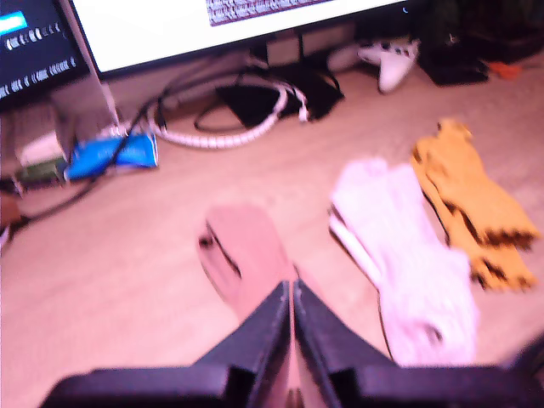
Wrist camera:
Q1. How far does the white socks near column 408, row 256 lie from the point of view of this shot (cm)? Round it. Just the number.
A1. 36

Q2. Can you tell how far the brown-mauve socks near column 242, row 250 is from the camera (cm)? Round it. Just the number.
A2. 40

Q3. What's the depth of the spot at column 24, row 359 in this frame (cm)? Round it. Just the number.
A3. 33

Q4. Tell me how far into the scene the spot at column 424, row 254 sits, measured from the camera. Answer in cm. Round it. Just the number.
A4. 36

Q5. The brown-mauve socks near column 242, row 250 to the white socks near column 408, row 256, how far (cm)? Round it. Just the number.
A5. 16

